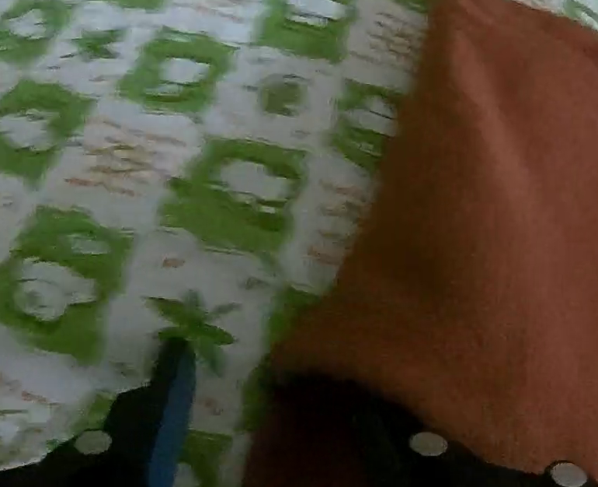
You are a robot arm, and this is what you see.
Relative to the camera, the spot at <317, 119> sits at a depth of 17.3 cm.
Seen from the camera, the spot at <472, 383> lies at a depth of 10.7 cm.
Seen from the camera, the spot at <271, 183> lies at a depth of 15.7 cm.
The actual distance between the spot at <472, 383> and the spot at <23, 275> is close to 12.7 cm.
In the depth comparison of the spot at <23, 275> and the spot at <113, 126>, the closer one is the spot at <23, 275>.
